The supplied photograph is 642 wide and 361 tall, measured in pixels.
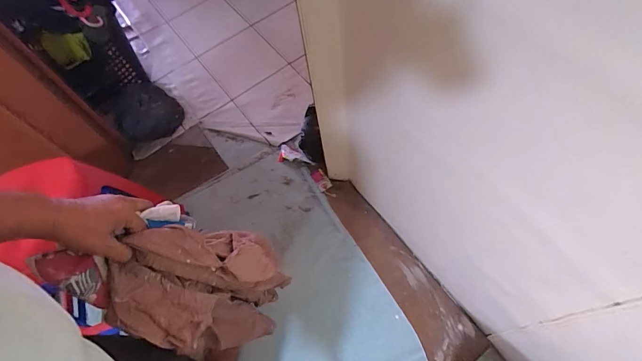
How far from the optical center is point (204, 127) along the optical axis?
1.428 m

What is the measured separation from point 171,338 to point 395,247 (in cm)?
76.0

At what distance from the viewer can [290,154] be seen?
1.312 metres

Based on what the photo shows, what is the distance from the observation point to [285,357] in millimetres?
1049

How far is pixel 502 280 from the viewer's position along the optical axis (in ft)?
2.525

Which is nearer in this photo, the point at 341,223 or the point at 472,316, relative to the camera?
the point at 472,316

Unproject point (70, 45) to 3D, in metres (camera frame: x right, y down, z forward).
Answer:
(-0.796, -0.431, 1.146)

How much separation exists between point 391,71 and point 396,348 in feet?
2.486

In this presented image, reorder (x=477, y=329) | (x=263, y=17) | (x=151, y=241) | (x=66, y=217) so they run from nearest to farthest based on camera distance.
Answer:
(x=66, y=217), (x=151, y=241), (x=477, y=329), (x=263, y=17)

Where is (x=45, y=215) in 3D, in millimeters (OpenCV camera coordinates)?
(-307, 39, 402)

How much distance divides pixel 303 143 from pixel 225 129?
408 millimetres

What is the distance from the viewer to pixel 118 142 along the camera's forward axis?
4.325 feet

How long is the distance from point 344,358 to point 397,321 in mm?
187

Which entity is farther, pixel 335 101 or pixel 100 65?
pixel 100 65

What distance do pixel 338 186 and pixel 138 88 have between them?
85.2cm

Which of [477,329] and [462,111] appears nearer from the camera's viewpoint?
[462,111]

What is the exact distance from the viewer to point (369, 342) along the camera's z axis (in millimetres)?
1041

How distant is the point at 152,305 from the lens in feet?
1.647

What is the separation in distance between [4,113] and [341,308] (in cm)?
103.9

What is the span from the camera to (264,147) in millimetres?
1357

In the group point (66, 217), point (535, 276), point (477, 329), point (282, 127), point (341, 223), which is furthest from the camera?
point (282, 127)

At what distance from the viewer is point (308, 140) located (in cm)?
116.8

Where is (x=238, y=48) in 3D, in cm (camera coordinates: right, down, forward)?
(-36.6, -59.0, 160.5)
